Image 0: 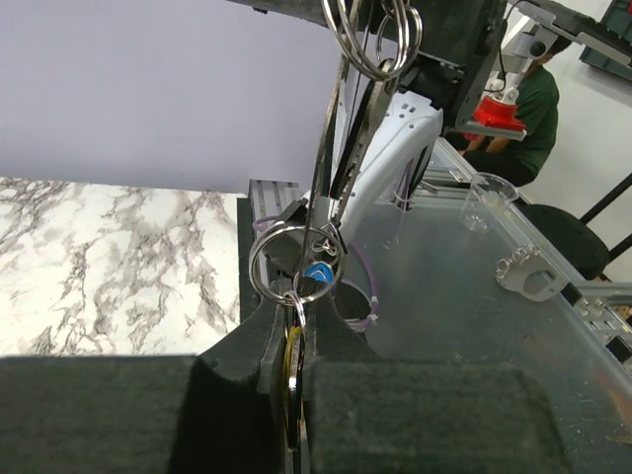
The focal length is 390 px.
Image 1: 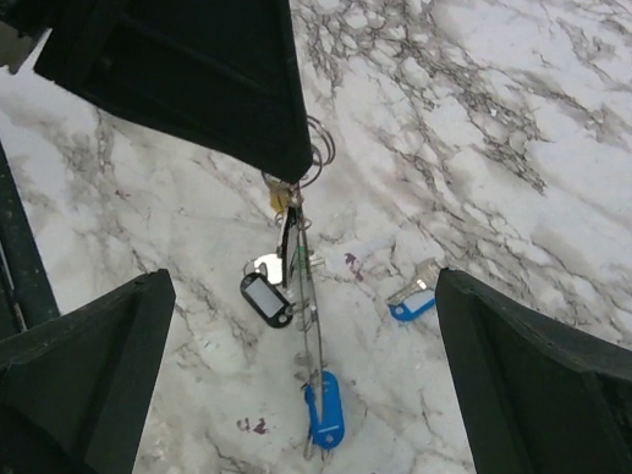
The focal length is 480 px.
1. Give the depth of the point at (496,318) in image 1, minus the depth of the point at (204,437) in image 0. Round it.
6 cm
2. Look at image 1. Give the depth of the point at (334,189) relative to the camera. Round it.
40 cm
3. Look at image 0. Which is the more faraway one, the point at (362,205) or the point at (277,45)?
the point at (277,45)
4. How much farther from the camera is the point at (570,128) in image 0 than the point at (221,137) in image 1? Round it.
212 cm
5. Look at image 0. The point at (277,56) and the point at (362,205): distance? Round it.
32 cm
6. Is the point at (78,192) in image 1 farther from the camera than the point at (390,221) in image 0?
nope
